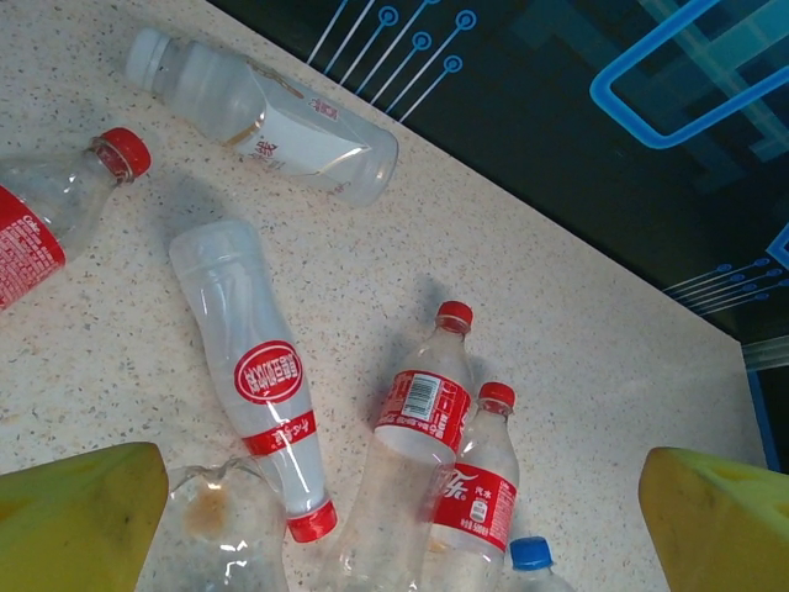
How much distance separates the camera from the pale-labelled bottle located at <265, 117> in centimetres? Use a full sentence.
In this image, the depth of the pale-labelled bottle located at <265, 117> is roughly 33.8 cm.
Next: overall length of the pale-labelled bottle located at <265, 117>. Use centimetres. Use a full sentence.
The longest measurement of the pale-labelled bottle located at <265, 117> is around 19.7 cm.
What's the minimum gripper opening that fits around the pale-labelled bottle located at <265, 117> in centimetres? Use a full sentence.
A grasp on the pale-labelled bottle located at <265, 117> requires a jaw opening of about 6.2 cm.
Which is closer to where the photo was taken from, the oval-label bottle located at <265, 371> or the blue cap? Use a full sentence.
Weighing the oval-label bottle located at <265, 371> against the blue cap for camera distance, the nearer is the oval-label bottle.
